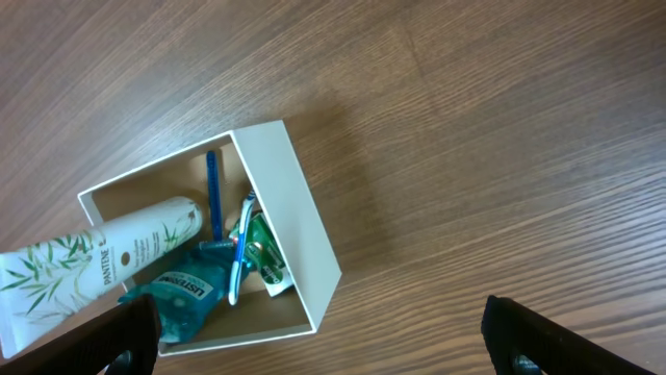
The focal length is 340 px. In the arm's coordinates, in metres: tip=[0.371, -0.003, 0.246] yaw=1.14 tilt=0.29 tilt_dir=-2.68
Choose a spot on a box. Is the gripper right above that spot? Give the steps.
Box: pixel (302, 208)
Going straight down, the gripper lands at: (389, 158)
Error right in the picture ~ -0.081 m
Error up in the picture ~ -0.048 m
Picture right, in the arm's axes = (cos(yaw), sin(yaw)) = (cos(1.14), sin(1.14)) = (0.418, 0.909)
Picture up, in the arm's axes = (-sin(yaw), cos(yaw)) = (-0.909, 0.418)
Move = error right * picture right + error up * picture up = -0.081 * (0.418, 0.909) + (-0.048) * (-0.909, 0.418) = (0.010, -0.094) m
New position = tip + move = (0.371, -0.003) + (0.010, -0.094) = (0.381, -0.097) m
Length of the move = sqrt(0.010**2 + (-0.094)**2) = 0.095 m
Lined up (within 0.02 m)? 0.095 >= 0.02, so no
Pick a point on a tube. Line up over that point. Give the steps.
Tube: pixel (94, 255)
Going straight down, the gripper lands at: (389, 158)
Error right in the picture ~ -0.217 m
Error up in the picture ~ -0.061 m
Picture right, in the arm's axes = (cos(yaw), sin(yaw)) = (cos(1.14), sin(1.14)) = (0.418, 0.909)
Picture up, in the arm's axes = (-sin(yaw), cos(yaw)) = (-0.909, 0.418)
Move = error right * picture right + error up * picture up = -0.217 * (0.418, 0.909) + (-0.061) * (-0.909, 0.418) = (-0.035, -0.223) m
New position = tip + move = (0.371, -0.003) + (-0.035, -0.223) = (0.336, -0.226) m
Length of the move = sqrt((-0.035)**2 + (-0.223)**2) = 0.226 m
Lined up before moving (within 0.02 m)? 0.226 >= 0.02, so no
